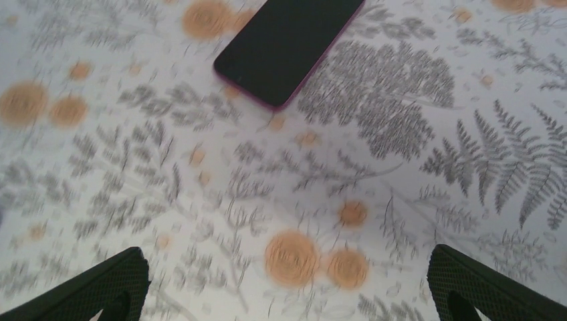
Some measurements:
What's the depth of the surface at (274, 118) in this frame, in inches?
9.2 inches.
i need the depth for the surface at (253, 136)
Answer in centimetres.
23.0 centimetres.
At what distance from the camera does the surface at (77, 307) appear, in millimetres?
66 millimetres.
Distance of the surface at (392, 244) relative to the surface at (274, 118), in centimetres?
13.1 centimetres.
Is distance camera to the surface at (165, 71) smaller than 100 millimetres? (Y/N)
N.
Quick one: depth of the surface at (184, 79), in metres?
0.244 metres.
